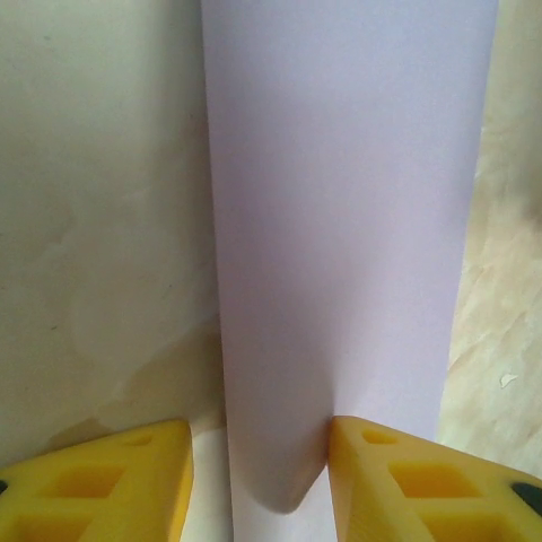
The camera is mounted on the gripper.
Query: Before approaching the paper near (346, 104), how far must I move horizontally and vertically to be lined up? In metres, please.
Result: right: 0.017m, up: 0.064m
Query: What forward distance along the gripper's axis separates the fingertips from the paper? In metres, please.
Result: 0.021m
